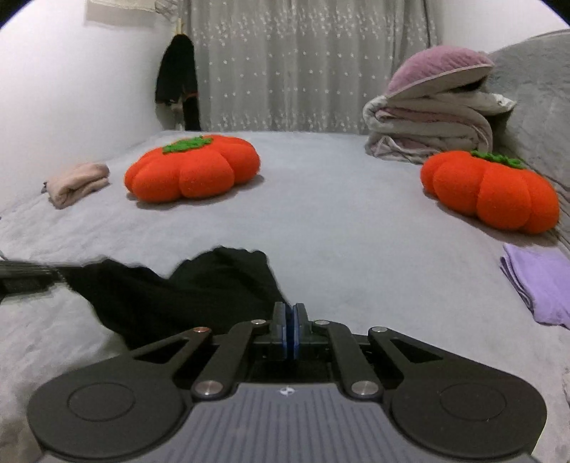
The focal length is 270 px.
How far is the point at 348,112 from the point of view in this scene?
2181 millimetres

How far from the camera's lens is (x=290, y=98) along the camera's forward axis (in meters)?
2.194

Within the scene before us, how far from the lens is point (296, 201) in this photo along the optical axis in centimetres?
57.3

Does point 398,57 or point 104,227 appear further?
point 398,57

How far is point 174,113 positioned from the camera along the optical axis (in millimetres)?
2438

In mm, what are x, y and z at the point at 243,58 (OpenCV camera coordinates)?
(-421, -1847, 2090)

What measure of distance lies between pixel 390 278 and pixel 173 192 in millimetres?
488

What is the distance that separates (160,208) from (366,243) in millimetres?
454

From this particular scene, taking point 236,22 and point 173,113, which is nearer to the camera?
point 236,22

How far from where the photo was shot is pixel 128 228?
1.592 feet

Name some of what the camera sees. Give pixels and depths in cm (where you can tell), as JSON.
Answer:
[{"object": "black garment", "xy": [185, 292]}, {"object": "grey bed", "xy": [338, 214], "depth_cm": 51.1}]

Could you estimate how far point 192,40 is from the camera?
2.035m

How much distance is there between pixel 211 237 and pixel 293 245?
14.4cm

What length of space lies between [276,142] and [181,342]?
3.989 feet

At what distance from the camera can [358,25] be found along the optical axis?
1686mm

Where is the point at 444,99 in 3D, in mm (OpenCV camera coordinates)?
(571, -531, 721)

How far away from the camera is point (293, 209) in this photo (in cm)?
53.5
